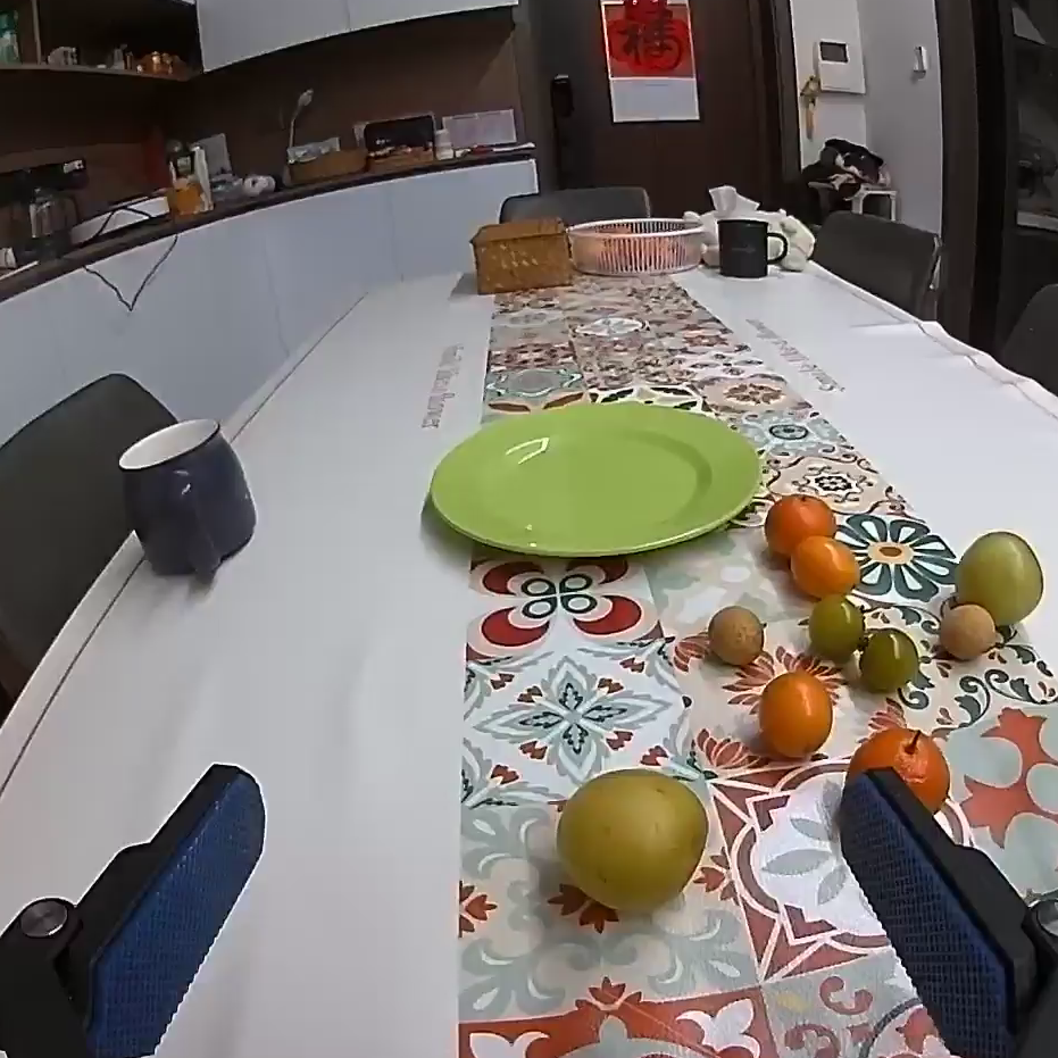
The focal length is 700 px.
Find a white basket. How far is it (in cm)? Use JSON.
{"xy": [631, 244], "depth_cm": 108.3}
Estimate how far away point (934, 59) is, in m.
1.461
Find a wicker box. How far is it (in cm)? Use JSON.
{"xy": [517, 255], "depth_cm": 105.7}
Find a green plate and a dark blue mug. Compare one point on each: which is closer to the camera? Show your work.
Green plate: at (625, 475), depth ≈ 48.0 cm
Dark blue mug: at (190, 501), depth ≈ 39.9 cm
Compare the depths: 39.9 < 48.0
Closer: dark blue mug
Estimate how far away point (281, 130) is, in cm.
195.5
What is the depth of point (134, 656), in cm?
37.3
